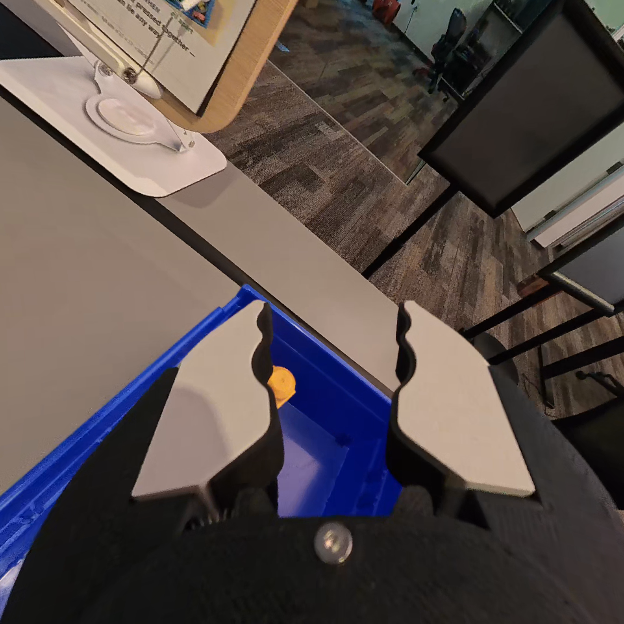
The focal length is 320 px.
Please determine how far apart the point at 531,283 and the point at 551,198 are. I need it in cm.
approx. 152 centimetres

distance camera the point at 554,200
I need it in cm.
approx. 327 centimetres

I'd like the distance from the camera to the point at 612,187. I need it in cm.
approx. 286 centimetres

